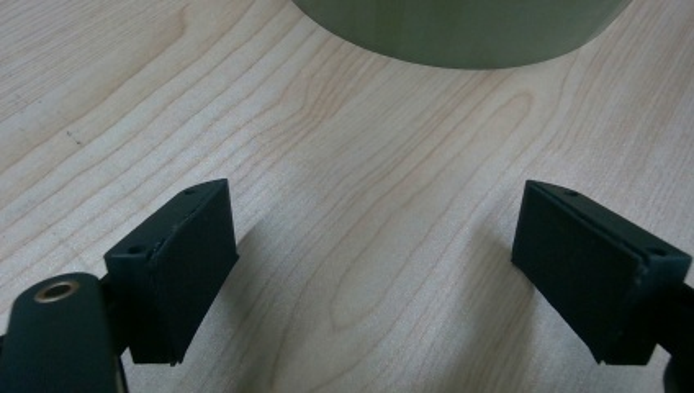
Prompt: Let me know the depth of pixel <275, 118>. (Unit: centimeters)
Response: Pixel <275, 118> sits about 12.2 cm away.

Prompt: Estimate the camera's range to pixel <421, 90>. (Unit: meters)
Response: 0.128 m from the camera.

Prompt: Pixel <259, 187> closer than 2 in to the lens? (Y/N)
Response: N

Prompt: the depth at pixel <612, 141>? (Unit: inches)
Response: Somewhere near 4.7 in.

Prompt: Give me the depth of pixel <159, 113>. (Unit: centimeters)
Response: About 12.3 cm from the camera.

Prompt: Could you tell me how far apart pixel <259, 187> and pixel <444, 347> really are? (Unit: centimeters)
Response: I'd say 7.0 cm.

